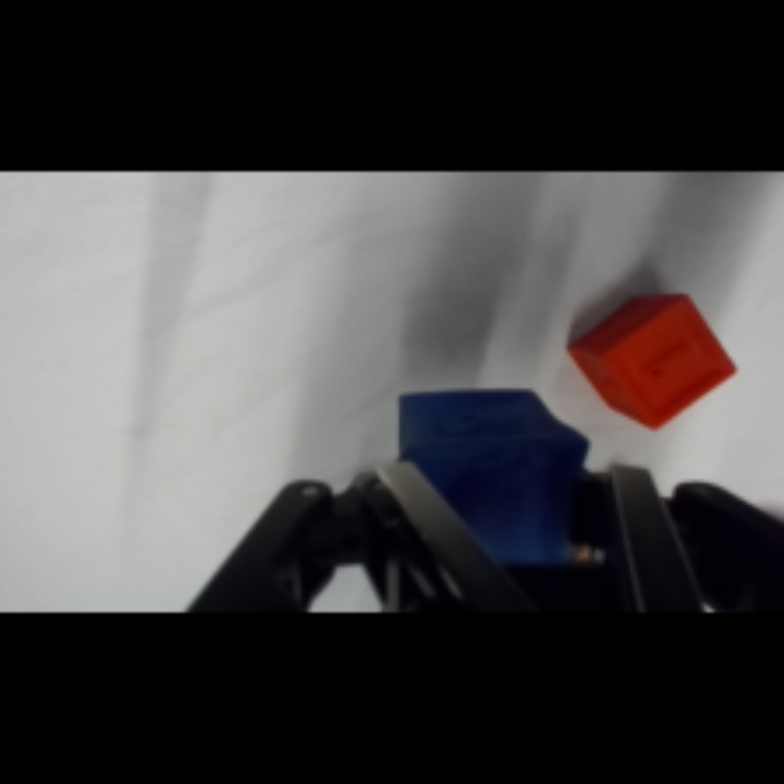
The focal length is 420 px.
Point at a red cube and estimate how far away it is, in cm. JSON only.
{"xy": [652, 358], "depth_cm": 23.5}
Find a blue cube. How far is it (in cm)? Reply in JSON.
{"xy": [488, 474], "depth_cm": 12.7}
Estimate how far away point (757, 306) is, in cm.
27.6
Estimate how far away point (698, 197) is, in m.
0.263
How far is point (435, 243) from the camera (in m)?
0.271
